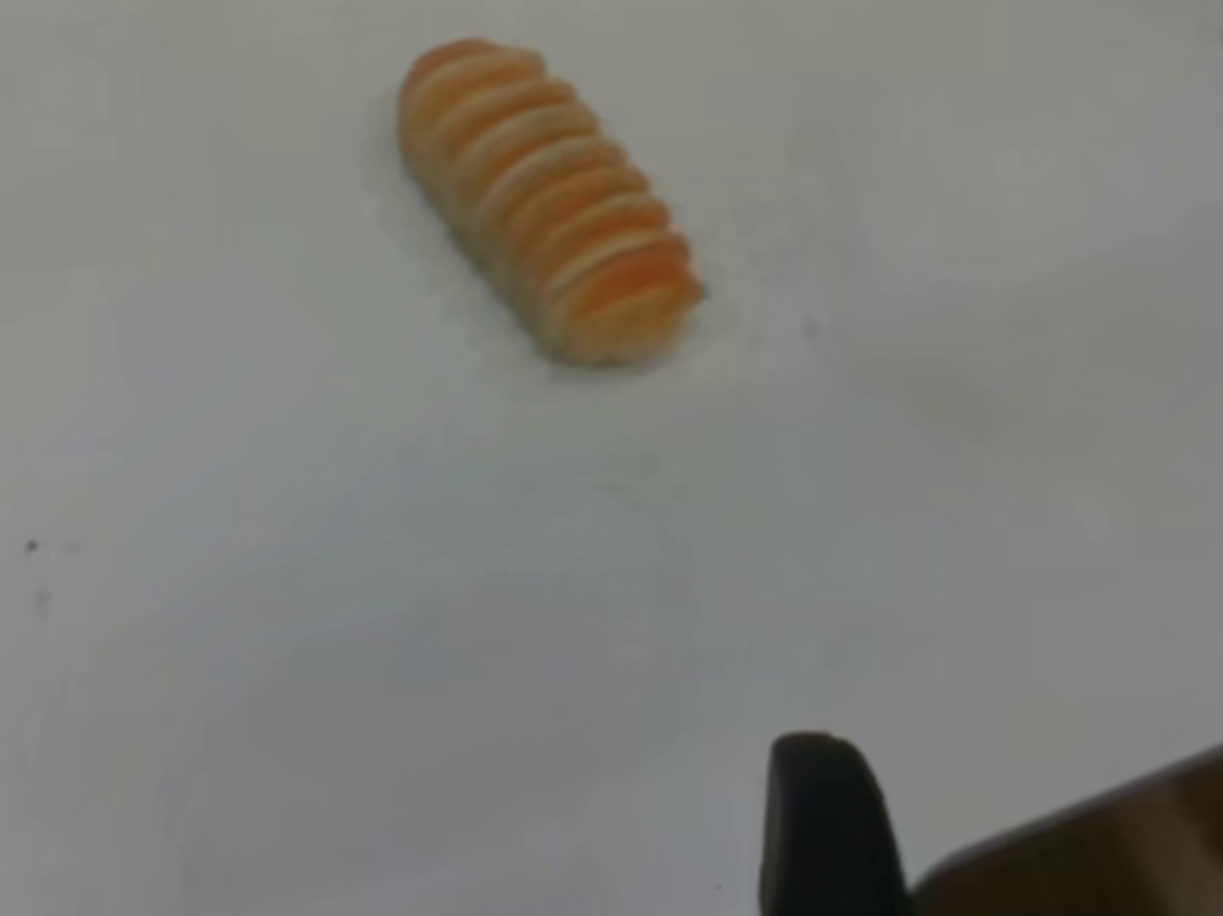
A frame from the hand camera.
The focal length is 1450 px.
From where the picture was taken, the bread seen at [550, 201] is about 48.7 cm away.
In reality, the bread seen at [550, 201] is 6.5 cm wide.
